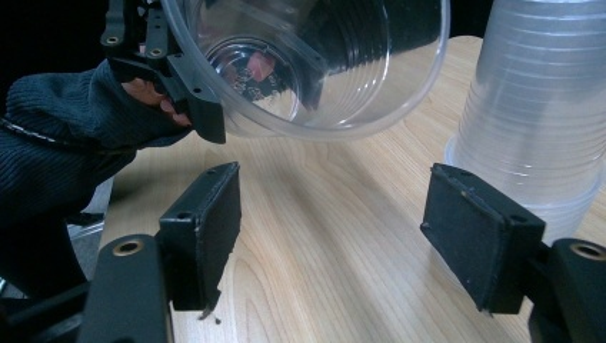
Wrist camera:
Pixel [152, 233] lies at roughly 30 centimetres from the camera.
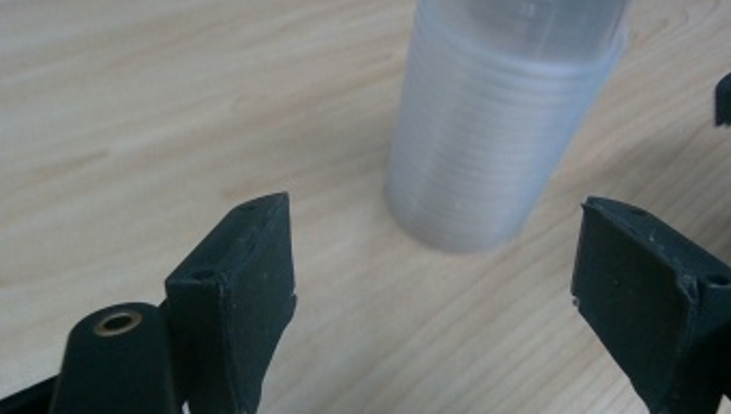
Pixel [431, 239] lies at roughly 20 centimetres from the camera.
